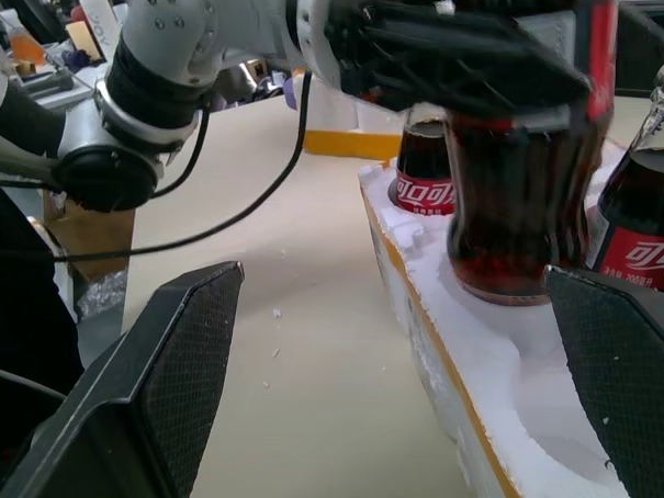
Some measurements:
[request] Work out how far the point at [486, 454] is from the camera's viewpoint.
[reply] 17.0 cm
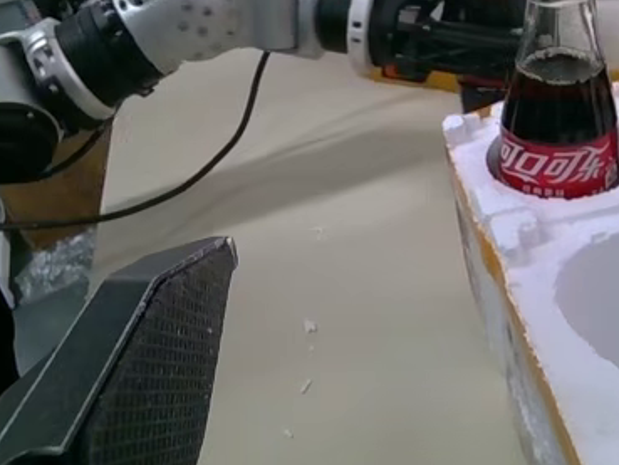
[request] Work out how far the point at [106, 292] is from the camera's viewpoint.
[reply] 7.7 cm
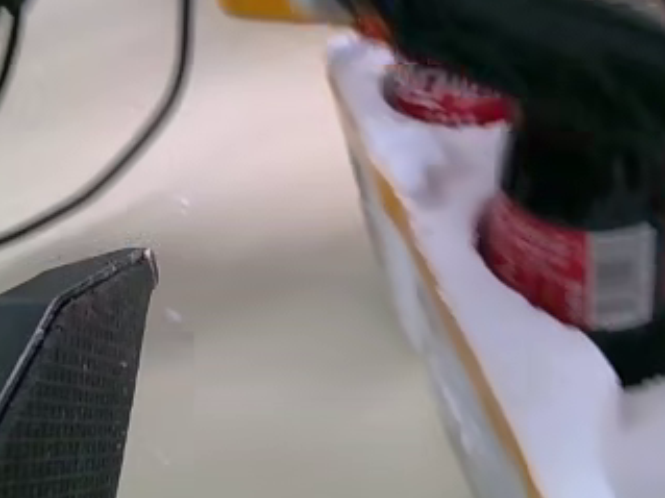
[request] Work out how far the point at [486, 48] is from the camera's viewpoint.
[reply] 18.9 cm
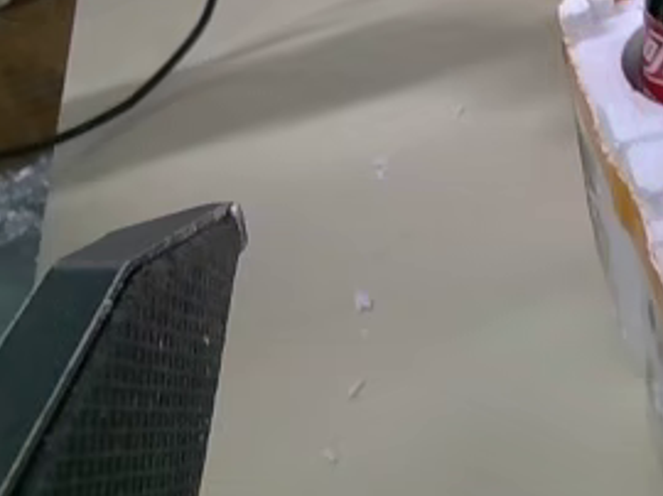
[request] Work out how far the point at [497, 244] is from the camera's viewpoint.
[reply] 38.3 cm
